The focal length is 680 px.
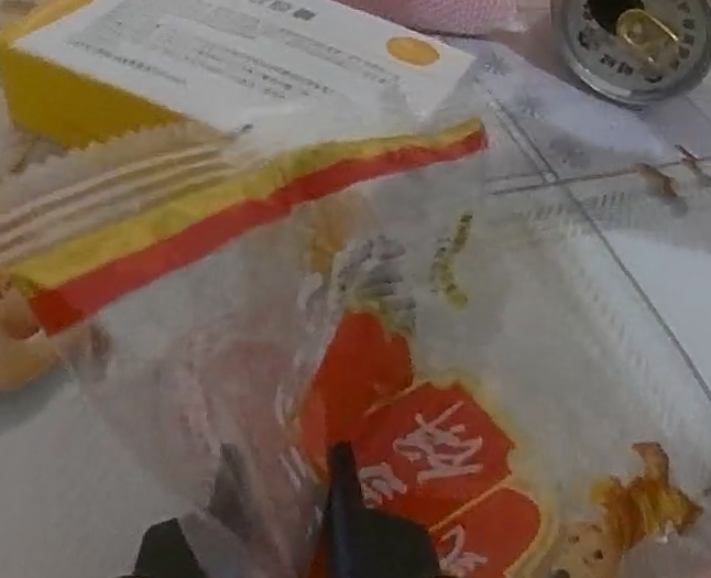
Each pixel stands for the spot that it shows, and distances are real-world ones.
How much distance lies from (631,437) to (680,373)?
26 mm

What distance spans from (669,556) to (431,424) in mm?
60

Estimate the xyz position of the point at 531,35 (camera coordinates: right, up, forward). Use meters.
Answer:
(0.069, 0.096, 0.239)

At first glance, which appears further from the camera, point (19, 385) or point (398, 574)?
point (19, 385)

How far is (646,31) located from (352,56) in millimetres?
109

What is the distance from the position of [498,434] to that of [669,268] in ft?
0.263

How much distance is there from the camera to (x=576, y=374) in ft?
0.483

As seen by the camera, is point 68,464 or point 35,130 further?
point 35,130

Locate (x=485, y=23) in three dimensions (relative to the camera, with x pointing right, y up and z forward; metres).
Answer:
(0.051, 0.099, 0.237)

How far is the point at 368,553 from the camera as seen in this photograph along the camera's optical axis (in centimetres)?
8.7

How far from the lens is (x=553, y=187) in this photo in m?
0.185

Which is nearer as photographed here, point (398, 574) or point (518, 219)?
point (398, 574)

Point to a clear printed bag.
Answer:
(451,448)

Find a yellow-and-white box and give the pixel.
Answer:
[187,52]

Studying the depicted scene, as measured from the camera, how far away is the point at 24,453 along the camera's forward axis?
11.4 cm

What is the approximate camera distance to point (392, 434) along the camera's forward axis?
128 mm

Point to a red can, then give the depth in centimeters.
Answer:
(638, 8), 19.3 centimeters

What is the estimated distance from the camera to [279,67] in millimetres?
151

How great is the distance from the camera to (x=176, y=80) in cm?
14.4

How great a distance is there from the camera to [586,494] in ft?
0.423
